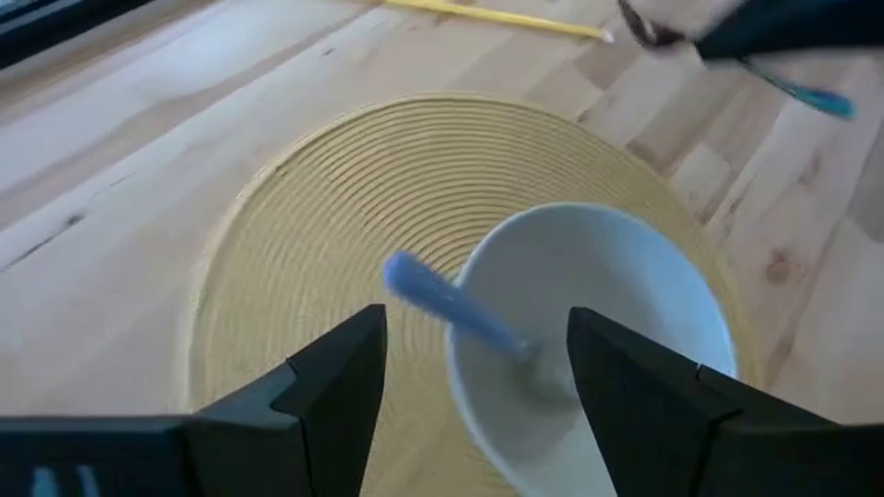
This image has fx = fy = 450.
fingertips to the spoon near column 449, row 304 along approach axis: 3.5 inches
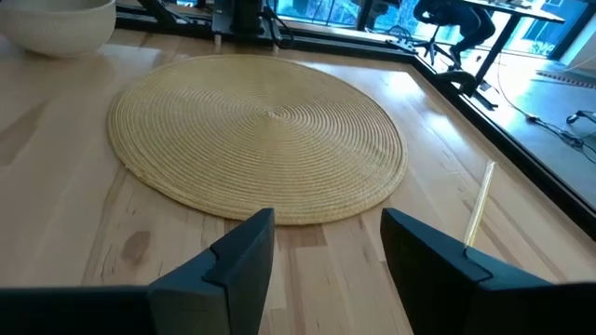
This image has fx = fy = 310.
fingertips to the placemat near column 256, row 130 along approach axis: 9.7 inches
